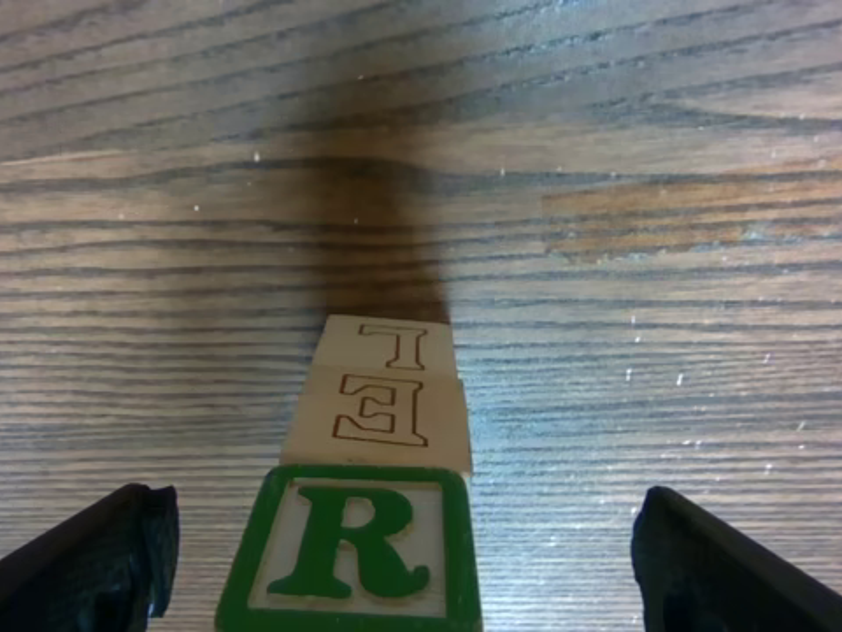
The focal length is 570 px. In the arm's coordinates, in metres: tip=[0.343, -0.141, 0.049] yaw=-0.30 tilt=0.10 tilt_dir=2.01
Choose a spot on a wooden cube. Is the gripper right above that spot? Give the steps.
Wooden cube: at (356, 552)
Where the gripper would land: (395, 367)
Error right in the image ≈ -0.001 m
Error up in the image ≈ 0.013 m, ignoring height (the point only appears below the landing spot because of the viewpoint)
Image right, in the arm's axes = (cos(yaw), sin(yaw)) = (cos(-0.30), sin(-0.30)) = (0.955, -0.296)
Image up, in the arm's axes = (-sin(yaw), cos(yaw)) = (0.296, 0.955)
Move = error right × image right + error up × image up = -0.001 × (0.955, -0.296) + 0.013 × (0.296, 0.955) = (0.003, 0.013) m
New position = tip + move = (0.343, -0.141) + (0.003, 0.013) = (0.346, -0.128) m
Distance to move = √(0.003² + 0.013²) = 0.013 m
Lined up (within 0.02 m)? 0.013 < 0.02, so yes
